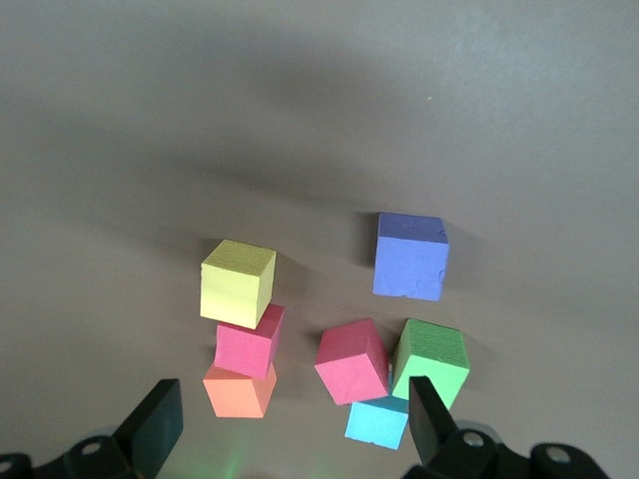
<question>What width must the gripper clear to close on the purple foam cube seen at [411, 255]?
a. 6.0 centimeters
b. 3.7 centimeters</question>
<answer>a</answer>
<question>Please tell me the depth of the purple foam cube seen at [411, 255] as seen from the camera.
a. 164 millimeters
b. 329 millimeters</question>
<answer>b</answer>
